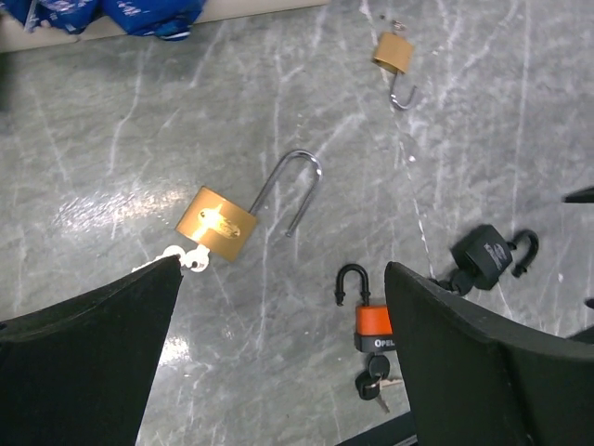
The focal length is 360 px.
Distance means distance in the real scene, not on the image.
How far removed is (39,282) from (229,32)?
0.888 feet

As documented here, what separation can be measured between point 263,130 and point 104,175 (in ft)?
0.47

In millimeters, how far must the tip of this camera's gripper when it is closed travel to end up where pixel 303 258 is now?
200

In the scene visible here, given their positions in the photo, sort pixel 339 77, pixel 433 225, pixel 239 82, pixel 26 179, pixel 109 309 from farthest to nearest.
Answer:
pixel 433 225, pixel 339 77, pixel 239 82, pixel 26 179, pixel 109 309

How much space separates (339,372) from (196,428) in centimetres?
14.1

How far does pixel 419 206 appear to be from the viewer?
1.260 ft

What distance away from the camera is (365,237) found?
1.202ft

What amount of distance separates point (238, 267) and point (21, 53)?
246 mm

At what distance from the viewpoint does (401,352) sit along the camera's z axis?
0.12 metres

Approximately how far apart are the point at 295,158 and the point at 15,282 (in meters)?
0.26

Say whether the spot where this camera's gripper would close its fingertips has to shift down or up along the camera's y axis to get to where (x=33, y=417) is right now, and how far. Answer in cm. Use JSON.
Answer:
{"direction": "down", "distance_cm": 2.0}

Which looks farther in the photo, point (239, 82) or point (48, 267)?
point (239, 82)

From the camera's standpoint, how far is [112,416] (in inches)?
3.84

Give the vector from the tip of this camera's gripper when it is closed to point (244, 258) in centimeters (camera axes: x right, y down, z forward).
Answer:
(-4.1, 1.3, 18.4)

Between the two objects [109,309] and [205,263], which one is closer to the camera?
[109,309]

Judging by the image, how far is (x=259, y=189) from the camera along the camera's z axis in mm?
338

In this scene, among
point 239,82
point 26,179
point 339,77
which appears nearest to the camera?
point 26,179

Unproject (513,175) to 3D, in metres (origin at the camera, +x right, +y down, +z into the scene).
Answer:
(0.253, -0.058, 0.419)

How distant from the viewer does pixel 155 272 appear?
0.12 metres

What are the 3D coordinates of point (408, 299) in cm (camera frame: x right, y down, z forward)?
(3.6, 2.4, 11.6)

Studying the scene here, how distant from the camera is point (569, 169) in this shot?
0.44 m

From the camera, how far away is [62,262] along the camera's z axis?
293 millimetres

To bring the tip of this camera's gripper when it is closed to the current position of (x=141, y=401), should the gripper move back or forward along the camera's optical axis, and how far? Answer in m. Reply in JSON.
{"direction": "back", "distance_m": 0.034}

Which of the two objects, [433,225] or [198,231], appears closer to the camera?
[198,231]

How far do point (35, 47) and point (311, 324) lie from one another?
33.3 cm

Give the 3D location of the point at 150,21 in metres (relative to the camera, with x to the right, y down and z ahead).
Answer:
(-0.096, -0.134, 0.237)

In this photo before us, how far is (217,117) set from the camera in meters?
0.33
